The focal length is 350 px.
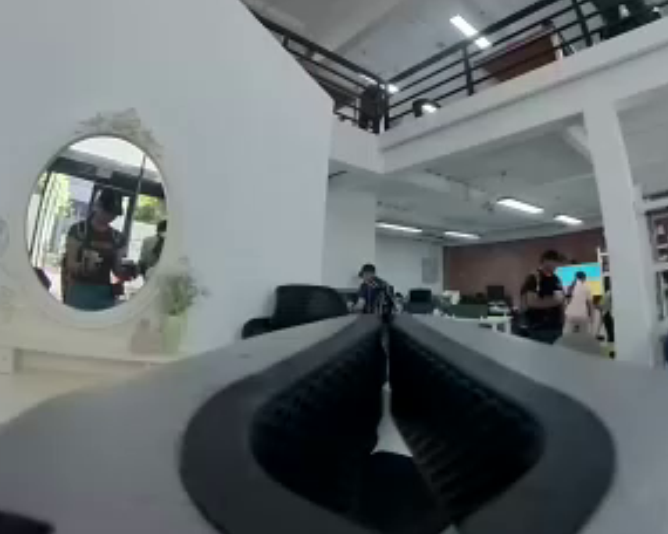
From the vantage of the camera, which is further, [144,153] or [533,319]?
[533,319]

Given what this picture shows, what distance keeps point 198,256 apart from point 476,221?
6121 millimetres

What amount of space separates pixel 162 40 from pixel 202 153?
1.612ft

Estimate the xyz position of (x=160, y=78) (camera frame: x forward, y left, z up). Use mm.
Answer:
(1165, 695, 670)

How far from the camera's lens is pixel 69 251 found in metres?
1.055

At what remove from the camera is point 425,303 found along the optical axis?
6.720 meters

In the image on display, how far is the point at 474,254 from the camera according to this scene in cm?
740.8

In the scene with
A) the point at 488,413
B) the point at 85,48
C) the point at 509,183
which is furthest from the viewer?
the point at 509,183

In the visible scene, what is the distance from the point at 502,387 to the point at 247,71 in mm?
1620

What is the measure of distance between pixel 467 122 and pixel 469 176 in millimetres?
1601

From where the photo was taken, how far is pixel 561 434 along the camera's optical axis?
0.183 feet

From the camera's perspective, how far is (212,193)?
4.377 feet

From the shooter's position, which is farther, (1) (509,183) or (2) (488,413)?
(1) (509,183)

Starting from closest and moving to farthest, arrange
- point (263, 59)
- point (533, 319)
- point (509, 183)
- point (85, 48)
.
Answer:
point (85, 48) < point (263, 59) < point (533, 319) < point (509, 183)

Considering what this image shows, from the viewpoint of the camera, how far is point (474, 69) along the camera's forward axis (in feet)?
10.015

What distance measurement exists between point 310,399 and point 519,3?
6.125 meters

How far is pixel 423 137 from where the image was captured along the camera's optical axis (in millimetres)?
3463

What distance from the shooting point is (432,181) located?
434.7 centimetres

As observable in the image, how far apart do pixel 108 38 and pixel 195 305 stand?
104.2cm

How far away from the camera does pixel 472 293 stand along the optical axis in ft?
24.495

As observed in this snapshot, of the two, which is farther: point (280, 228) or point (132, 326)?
point (280, 228)

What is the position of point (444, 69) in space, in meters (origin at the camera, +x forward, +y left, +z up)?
(3.268, -1.198, 2.099)

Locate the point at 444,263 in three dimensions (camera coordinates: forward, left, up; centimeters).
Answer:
(760.0, -236.0, 0.2)
